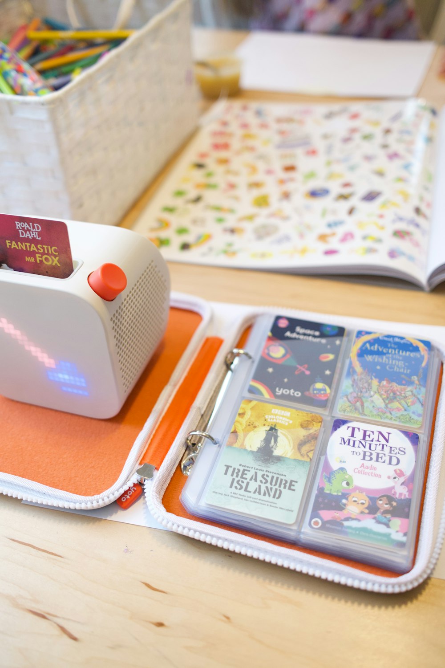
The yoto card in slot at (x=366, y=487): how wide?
0.055 m
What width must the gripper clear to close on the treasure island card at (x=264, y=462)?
0.053 m
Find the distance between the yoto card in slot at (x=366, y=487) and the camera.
0.438 m
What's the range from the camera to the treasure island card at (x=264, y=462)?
0.452 m
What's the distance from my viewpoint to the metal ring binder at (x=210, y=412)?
0.496 m
